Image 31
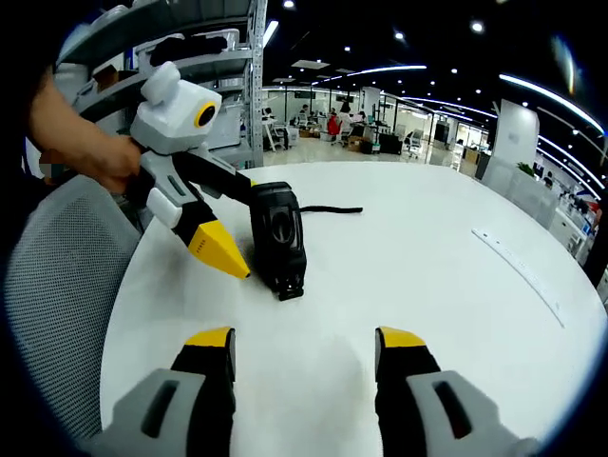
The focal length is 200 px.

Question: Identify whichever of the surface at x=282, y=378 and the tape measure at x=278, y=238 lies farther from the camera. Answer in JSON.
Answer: {"estimate": "tape measure at x=278, y=238"}

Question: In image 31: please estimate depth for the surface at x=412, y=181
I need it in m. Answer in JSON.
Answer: {"estimate_m": 0.507}

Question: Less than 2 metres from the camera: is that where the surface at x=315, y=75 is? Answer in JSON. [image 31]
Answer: {"estimate": false}

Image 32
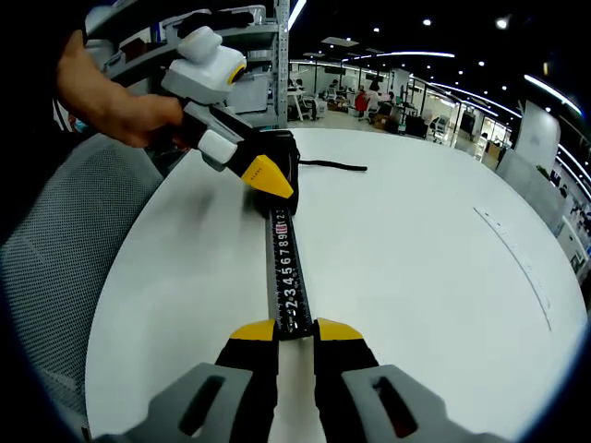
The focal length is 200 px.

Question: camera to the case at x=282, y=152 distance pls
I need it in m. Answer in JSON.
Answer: {"estimate_m": 0.189}

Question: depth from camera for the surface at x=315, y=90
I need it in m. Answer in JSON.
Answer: {"estimate_m": 4.678}

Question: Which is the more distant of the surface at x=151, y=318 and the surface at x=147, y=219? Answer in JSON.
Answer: {"estimate": "surface at x=147, y=219"}

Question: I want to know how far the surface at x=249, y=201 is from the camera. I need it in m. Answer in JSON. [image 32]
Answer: {"estimate_m": 0.247}

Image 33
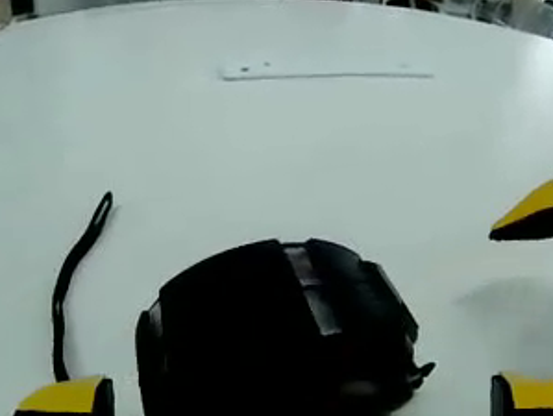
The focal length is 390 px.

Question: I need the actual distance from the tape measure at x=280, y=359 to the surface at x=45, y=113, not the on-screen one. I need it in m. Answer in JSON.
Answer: {"estimate_m": 0.379}

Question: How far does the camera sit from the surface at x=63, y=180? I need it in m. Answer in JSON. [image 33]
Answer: {"estimate_m": 0.264}

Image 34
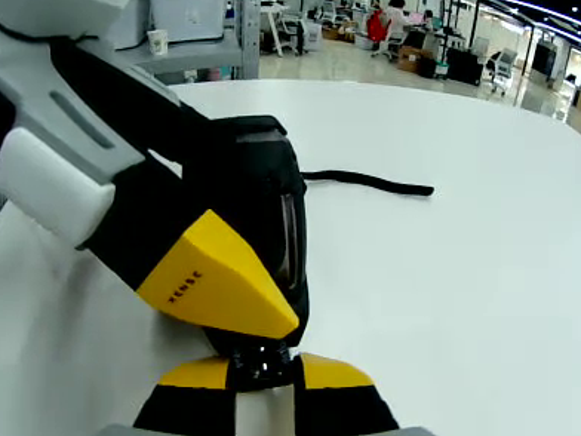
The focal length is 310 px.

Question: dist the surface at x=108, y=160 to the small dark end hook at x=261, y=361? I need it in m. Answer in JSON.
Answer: {"estimate_m": 0.094}

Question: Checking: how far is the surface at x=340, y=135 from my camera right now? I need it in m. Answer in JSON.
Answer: {"estimate_m": 0.321}

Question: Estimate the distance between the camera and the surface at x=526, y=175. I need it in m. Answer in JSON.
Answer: {"estimate_m": 0.311}

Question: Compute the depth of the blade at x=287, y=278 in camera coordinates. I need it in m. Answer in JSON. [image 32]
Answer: {"estimate_m": 0.137}

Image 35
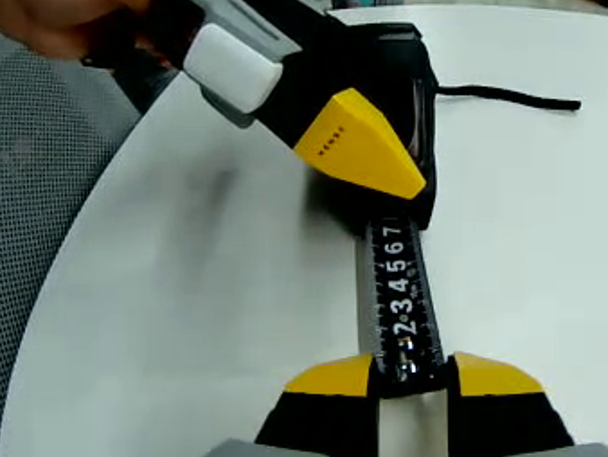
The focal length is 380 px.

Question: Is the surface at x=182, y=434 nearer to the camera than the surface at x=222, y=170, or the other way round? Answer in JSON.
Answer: {"estimate": "surface at x=182, y=434"}

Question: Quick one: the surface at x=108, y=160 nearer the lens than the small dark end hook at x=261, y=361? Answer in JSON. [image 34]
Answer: {"estimate": true}

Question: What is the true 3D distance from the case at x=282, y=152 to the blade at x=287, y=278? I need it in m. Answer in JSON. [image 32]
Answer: {"estimate_m": 0.125}

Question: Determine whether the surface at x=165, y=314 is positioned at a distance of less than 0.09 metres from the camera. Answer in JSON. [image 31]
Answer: {"estimate": false}

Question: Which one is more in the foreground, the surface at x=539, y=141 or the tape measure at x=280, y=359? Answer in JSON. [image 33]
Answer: {"estimate": "tape measure at x=280, y=359"}

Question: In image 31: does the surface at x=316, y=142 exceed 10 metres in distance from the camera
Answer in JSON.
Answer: {"estimate": false}

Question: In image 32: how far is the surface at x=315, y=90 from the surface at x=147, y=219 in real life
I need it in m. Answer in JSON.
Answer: {"estimate_m": 6.042}

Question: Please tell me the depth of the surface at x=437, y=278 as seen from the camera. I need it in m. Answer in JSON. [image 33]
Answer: {"estimate_m": 0.214}

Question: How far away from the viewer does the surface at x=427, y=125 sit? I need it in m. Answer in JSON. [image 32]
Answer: {"estimate_m": 3.681}

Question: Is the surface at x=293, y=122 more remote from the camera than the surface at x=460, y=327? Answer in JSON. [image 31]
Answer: {"estimate": true}

